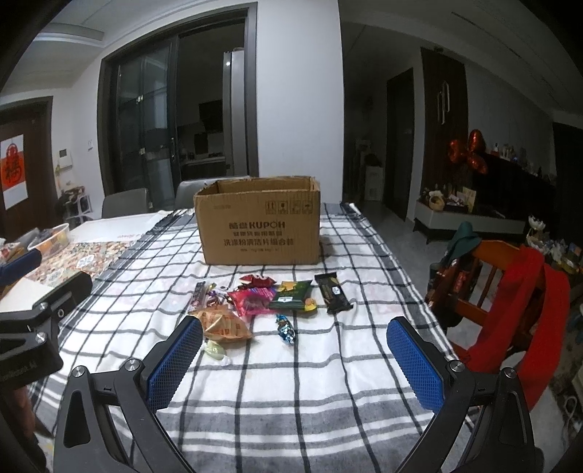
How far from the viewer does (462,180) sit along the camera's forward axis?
6.693 feet

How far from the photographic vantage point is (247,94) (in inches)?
49.37

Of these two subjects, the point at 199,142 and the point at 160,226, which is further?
the point at 199,142

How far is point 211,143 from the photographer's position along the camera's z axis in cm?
336.8

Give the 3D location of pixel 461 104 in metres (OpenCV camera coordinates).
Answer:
(1.959, -1.723, 1.658)

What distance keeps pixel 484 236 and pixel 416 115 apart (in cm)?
175.7

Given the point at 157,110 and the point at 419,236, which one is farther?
the point at 419,236

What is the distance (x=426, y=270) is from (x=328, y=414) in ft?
6.187

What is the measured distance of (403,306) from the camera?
32.4 centimetres

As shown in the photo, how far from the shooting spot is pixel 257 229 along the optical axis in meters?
0.407

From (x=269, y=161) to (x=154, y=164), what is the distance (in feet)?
3.436

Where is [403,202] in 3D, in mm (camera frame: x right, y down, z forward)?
(1493, -671, 2789)

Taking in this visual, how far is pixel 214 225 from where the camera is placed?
40.2cm

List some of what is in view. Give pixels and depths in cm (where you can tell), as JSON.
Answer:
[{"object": "blue candy", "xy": [286, 329], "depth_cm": 27.0}, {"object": "open cardboard box", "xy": [261, 229], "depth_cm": 40.7}, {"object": "pink packet", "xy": [251, 300], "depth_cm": 31.9}, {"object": "pale green candy", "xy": [215, 351], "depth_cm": 24.8}, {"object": "checked tablecloth", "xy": [292, 382], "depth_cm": 22.1}, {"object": "red garment", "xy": [517, 302]}]

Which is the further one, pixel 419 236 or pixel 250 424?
pixel 419 236

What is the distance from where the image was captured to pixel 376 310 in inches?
12.66

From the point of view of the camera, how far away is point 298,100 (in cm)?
127.3

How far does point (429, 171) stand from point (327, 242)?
7.682 feet
